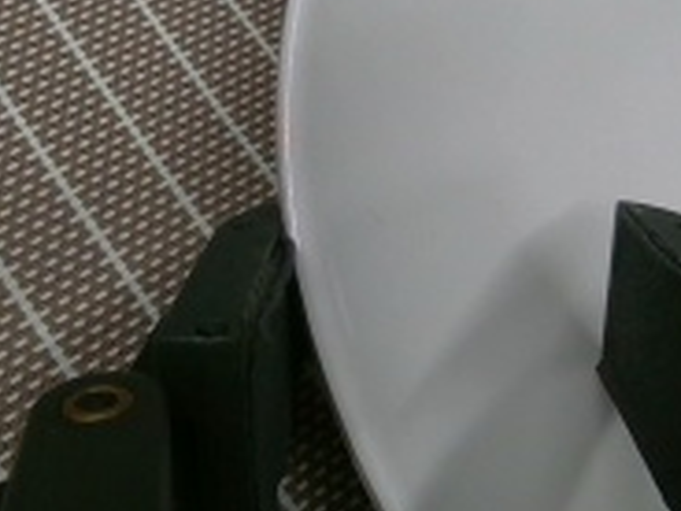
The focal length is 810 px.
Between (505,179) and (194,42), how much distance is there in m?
0.057

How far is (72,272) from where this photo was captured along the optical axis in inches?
4.41

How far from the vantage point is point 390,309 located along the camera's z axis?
3.68 inches

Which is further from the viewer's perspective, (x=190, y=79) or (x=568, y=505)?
(x=190, y=79)

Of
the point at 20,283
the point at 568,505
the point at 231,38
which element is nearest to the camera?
the point at 568,505

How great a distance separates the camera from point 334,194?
0.094 meters

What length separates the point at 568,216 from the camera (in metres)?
0.106

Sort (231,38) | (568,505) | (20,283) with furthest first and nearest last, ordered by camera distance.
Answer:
(231,38) → (20,283) → (568,505)

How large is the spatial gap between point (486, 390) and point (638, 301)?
20 millimetres

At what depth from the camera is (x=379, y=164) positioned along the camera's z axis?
3.86 inches

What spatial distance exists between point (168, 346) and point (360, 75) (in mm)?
45

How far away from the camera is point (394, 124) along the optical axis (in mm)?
100

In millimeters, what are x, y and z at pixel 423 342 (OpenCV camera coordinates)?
(10, 10, 93)

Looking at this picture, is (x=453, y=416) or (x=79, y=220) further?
(x=79, y=220)

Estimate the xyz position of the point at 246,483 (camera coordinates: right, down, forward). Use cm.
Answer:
(-0.8, 2.0, 7.3)

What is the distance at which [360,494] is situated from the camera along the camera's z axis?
0.106m

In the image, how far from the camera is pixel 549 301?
9.9cm

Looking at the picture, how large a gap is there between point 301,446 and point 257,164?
4.3cm

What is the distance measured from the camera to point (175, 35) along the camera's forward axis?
0.424 feet

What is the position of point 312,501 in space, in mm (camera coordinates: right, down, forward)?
(-3, 32, 106)

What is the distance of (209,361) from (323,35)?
4.6cm

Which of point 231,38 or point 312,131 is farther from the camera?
point 231,38

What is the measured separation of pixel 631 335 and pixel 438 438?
24 mm
